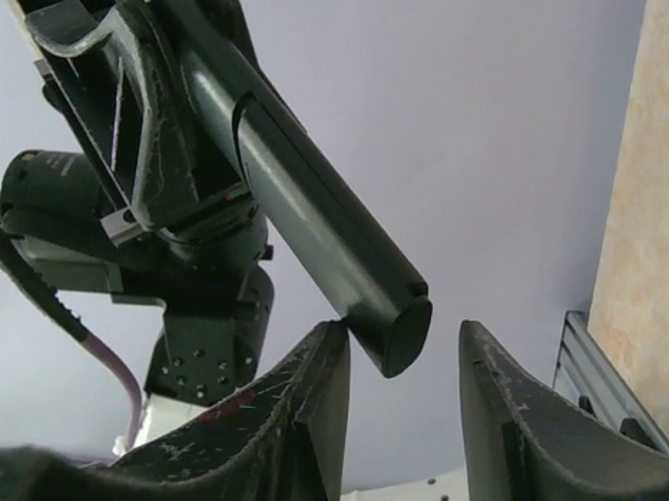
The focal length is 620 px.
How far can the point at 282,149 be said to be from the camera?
14.1 centimetres

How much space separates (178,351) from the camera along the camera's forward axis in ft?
1.171

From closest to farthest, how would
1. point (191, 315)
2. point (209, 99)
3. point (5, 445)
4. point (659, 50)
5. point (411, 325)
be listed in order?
point (411, 325)
point (209, 99)
point (191, 315)
point (659, 50)
point (5, 445)

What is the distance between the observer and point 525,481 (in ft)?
0.202

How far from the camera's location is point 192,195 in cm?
21.9

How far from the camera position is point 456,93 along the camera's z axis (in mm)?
671

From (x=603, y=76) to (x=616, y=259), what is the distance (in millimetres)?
207

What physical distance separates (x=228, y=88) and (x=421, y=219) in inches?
22.99

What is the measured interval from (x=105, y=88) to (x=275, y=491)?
0.649 feet

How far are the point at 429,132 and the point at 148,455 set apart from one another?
0.644 meters

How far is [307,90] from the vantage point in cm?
68.1

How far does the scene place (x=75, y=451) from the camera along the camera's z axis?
84.4cm

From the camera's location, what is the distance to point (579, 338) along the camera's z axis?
70.3 cm

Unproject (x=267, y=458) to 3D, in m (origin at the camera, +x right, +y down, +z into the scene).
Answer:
(-0.008, 0.024, 0.074)

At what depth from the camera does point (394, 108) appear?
68.0 centimetres

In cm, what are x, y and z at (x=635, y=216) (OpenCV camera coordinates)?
(29.4, -3.3, 57.3)

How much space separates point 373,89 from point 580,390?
1.355 ft

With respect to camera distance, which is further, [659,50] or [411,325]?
[659,50]

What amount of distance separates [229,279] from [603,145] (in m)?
0.512

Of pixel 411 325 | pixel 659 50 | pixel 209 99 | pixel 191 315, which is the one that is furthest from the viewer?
pixel 659 50

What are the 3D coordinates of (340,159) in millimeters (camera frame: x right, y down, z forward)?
(9, -103, 704)

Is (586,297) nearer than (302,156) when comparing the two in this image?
No

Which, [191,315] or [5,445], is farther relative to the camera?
[5,445]
